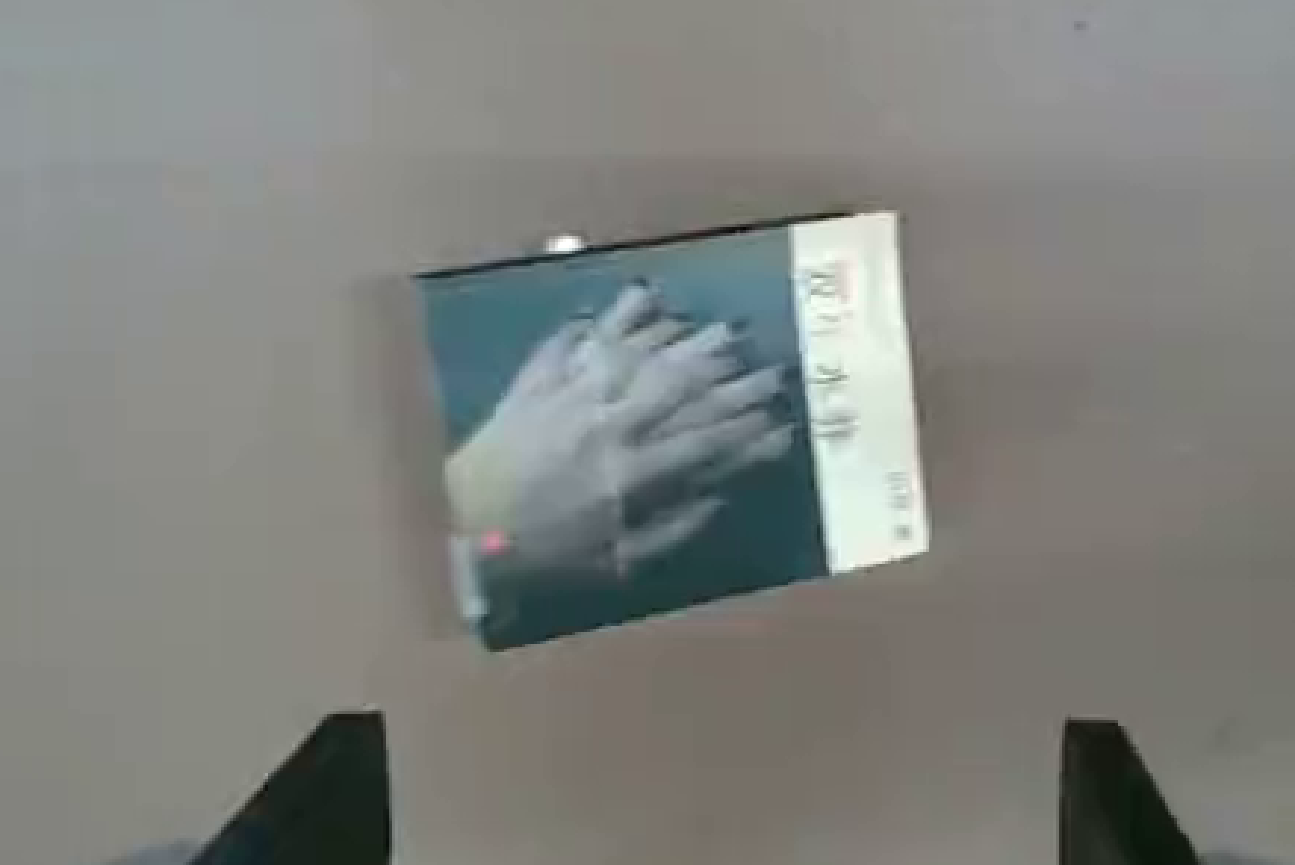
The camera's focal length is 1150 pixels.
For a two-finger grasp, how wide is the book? 8.2 inches
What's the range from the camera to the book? 19.7 inches
